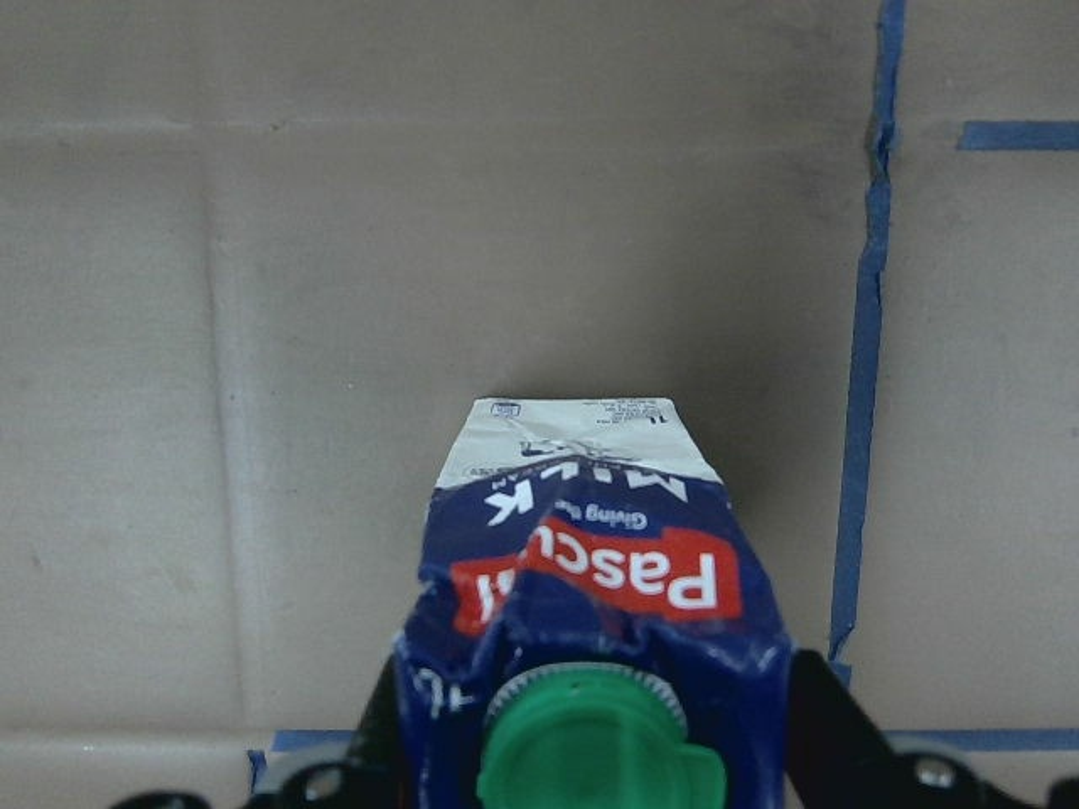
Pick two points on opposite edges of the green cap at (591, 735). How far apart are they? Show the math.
Actual size ≈ 2.9 cm
Endpoints: (488, 735), (685, 735)
Size in pixels = 685 - 488 = 197 px
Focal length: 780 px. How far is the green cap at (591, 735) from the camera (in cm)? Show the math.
Depth = focal length · actual size / size in pixels = 780 · 2.9 / 197 = 11.5 cm
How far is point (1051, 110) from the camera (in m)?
0.269
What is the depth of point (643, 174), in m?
0.274
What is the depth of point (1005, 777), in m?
0.319
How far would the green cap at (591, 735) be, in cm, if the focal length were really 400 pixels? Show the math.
Depth = focal length · actual size / size in pixels = 400 · 2.9 / 197 = 5.9 cm
